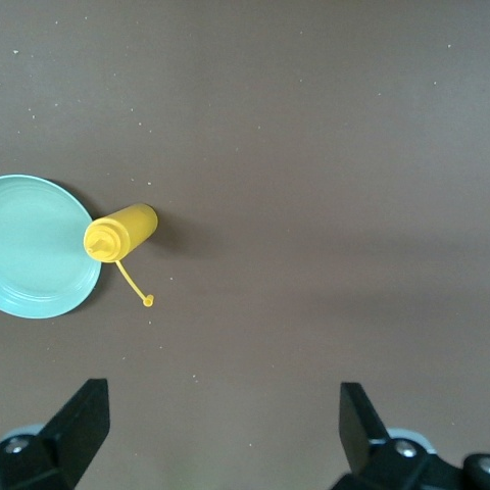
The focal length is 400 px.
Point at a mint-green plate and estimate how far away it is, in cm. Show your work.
Pixel: (18, 229)
Endpoints: (9, 175), (39, 317)
Size in pixels = √((39 - 9)² + (317 - 175)²) = 145 px
Real size ≈ 19.7 cm
Depth = focal length · real size / size in pixels = 400 · 19.7 / 145 = 54.3 cm
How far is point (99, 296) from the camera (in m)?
0.57
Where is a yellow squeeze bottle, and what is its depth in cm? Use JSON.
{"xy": [115, 234], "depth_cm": 39.4}
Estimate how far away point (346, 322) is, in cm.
58.1
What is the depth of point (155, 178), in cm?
52.9
